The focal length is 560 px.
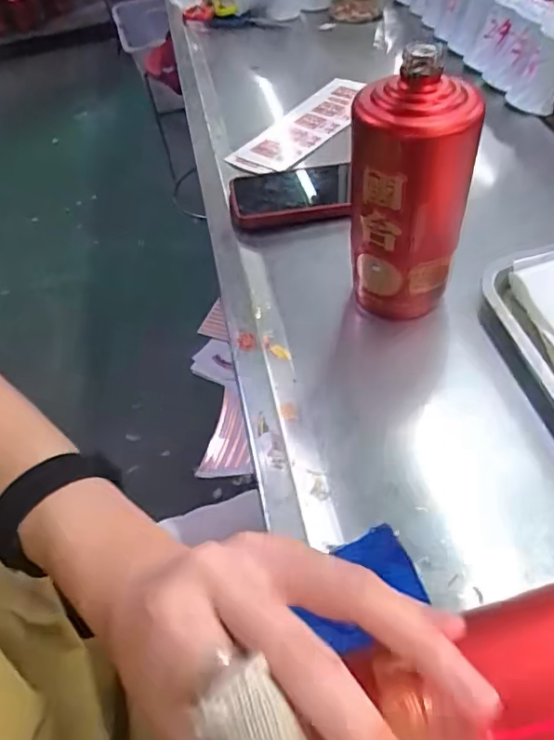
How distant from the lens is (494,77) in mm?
766

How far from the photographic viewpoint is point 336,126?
26.70 inches

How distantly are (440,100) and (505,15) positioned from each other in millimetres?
535

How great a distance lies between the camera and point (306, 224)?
1.798 feet

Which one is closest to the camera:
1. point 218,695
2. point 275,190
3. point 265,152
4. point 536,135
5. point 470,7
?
point 218,695

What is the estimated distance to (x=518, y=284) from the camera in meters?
0.451

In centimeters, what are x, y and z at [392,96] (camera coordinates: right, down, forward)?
(7.4, -17.4, 34.3)

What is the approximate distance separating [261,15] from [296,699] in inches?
41.06

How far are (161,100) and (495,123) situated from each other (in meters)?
1.484

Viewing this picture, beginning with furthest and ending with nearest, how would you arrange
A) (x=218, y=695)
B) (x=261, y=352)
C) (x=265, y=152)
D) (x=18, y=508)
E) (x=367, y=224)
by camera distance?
(x=265, y=152), (x=261, y=352), (x=367, y=224), (x=18, y=508), (x=218, y=695)

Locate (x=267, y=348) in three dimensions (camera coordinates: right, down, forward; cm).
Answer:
(-0.8, -1.8, 44.5)

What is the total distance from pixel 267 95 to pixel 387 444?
63.6cm

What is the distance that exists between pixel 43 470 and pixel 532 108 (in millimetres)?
723

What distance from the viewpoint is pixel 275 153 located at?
0.646 m

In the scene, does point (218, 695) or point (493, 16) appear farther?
point (493, 16)

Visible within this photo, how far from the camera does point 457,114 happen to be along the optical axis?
335 millimetres

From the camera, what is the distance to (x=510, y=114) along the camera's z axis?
0.719 meters

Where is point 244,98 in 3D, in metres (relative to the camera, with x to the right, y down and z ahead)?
(-0.055, -0.470, 0.937)

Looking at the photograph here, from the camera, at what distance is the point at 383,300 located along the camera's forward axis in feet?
1.466

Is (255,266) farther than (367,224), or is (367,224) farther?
(255,266)

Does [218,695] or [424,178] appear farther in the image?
[424,178]

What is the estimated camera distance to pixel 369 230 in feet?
1.304

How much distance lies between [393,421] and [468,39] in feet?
2.074
